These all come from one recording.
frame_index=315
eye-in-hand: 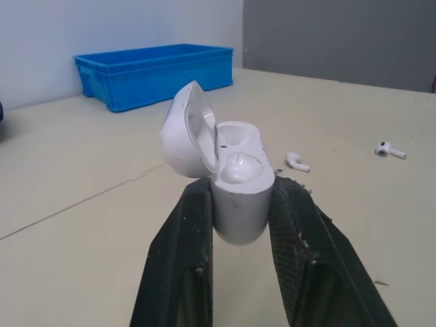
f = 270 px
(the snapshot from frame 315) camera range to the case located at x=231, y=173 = 0.083 metres
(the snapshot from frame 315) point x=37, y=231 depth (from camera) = 0.216 metres
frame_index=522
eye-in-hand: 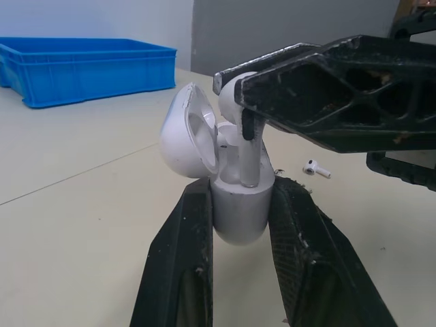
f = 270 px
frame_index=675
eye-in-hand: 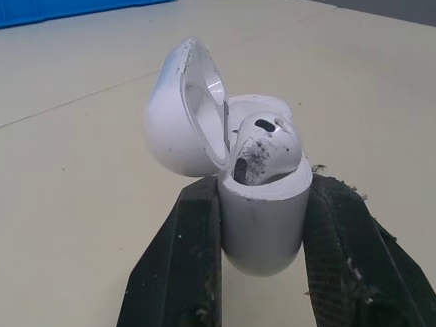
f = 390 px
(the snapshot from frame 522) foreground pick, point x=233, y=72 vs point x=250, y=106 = point x=250, y=106
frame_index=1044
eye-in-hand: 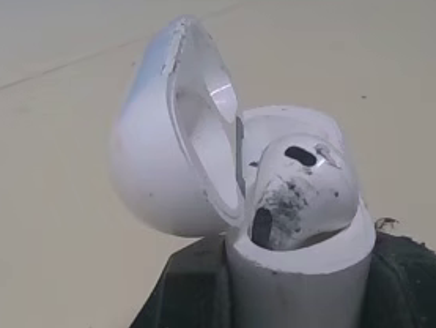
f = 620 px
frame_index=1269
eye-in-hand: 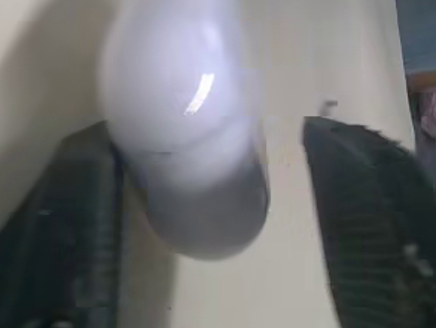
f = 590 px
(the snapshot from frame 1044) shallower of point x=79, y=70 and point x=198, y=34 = point x=198, y=34
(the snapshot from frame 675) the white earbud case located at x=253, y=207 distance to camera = 0.075 metres
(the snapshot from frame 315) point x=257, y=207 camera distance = 0.081 metres
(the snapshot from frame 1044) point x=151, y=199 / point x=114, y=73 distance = 0.252 metres
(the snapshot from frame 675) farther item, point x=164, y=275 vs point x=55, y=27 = point x=55, y=27
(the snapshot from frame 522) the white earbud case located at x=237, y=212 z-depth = 0.080 metres
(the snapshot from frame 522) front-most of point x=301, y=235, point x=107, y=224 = point x=301, y=235
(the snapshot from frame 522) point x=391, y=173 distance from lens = 0.105 metres
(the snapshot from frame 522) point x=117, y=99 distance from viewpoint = 0.489 metres
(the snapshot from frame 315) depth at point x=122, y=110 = 0.478 metres
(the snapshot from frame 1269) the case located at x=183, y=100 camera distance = 0.074 metres
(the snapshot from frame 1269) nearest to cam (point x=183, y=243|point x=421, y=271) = point x=421, y=271
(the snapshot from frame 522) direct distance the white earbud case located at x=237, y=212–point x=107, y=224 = 0.162 metres
